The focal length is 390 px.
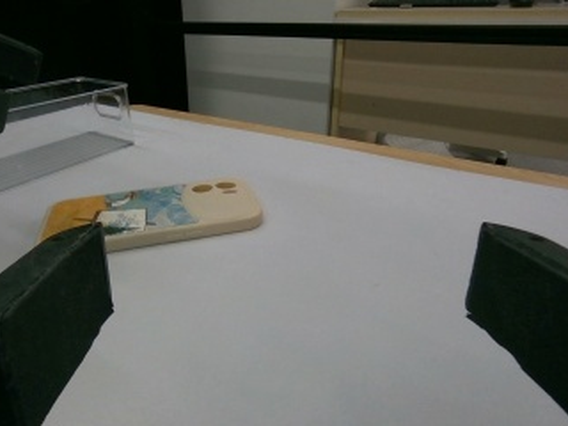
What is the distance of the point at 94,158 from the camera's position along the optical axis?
1.403 feet

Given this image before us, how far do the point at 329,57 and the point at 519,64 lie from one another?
0.603m

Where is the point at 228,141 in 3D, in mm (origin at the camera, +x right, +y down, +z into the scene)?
(-71, -91, 483)

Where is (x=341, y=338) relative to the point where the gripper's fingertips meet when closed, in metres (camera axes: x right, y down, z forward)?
(0.030, 0.059, 0.093)

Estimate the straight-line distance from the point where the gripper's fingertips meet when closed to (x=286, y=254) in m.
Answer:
0.160

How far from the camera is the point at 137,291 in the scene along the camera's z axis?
0.234 metres

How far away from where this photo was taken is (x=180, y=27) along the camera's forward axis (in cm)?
138.6

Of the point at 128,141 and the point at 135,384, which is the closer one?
the point at 135,384

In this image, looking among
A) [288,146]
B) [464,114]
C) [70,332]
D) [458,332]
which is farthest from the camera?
[464,114]

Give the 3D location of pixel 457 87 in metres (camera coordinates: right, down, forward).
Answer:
(0.569, -0.415, 1.321)

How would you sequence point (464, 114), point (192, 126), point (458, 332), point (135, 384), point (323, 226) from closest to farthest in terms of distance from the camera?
point (135, 384) → point (458, 332) → point (323, 226) → point (192, 126) → point (464, 114)

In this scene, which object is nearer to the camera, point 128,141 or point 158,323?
point 158,323

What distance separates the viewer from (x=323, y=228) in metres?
0.304

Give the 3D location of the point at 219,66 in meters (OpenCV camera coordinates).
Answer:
(-0.288, -0.647, 1.684)

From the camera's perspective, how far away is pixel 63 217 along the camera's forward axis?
0.287 metres

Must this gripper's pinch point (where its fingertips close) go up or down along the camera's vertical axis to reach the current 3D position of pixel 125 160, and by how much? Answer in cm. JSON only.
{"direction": "up", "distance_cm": 6.6}

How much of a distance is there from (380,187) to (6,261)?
313 millimetres

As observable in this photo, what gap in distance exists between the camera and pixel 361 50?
1.408m

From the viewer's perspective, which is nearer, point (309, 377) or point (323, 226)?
point (309, 377)

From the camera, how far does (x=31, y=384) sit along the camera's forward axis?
61mm

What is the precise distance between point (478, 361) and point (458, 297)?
0.047 meters

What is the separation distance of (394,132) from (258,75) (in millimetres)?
605

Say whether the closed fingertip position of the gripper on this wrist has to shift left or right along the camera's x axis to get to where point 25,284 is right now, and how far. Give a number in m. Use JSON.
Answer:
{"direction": "left", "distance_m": 0.044}

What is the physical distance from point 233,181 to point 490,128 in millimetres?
1247

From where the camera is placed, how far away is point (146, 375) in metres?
0.181

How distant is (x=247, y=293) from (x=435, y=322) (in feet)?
0.350

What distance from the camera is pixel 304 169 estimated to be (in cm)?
40.5
